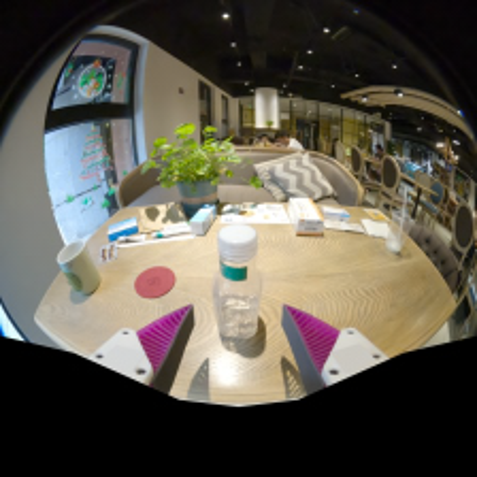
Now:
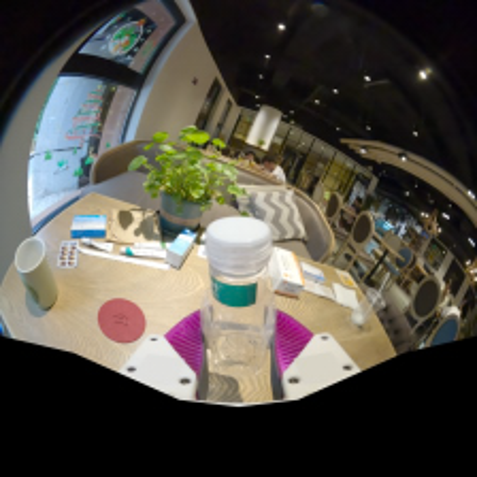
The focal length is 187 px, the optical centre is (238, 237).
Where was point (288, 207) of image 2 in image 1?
[308, 169]
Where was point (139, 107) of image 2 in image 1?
[140, 131]
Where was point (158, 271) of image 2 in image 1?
[186, 241]
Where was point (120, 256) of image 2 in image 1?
[152, 240]
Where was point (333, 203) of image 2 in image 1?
[355, 157]
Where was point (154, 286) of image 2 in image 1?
[183, 252]
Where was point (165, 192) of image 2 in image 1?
[178, 181]
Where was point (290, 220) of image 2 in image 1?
[314, 180]
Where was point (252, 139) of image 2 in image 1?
[260, 123]
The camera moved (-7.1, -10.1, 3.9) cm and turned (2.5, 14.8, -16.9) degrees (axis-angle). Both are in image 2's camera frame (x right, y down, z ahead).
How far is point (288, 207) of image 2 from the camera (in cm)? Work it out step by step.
Match in image 1: (308, 169)
Lens distortion: too large to triangulate
Estimated depth ≈ 134.4 cm
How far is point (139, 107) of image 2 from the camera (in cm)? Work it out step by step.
Match in image 1: (140, 131)
Lens distortion: too large to triangulate
Estimated depth ≈ 118.8 cm
